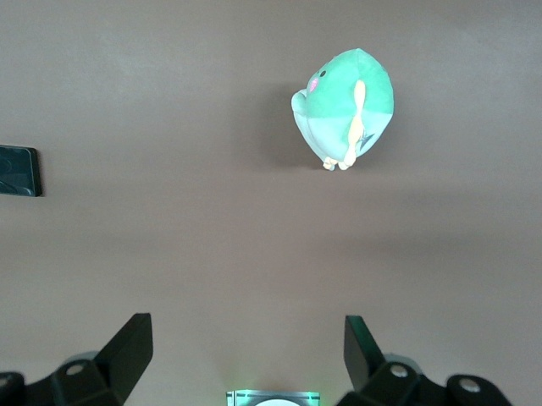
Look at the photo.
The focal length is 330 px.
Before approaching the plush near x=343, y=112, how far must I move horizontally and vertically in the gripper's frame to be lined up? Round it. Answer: right: 9cm, up: 14cm
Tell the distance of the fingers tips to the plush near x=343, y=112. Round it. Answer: 27cm
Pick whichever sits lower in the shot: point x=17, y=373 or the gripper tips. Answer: point x=17, y=373
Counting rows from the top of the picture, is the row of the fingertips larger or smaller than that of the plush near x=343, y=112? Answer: larger
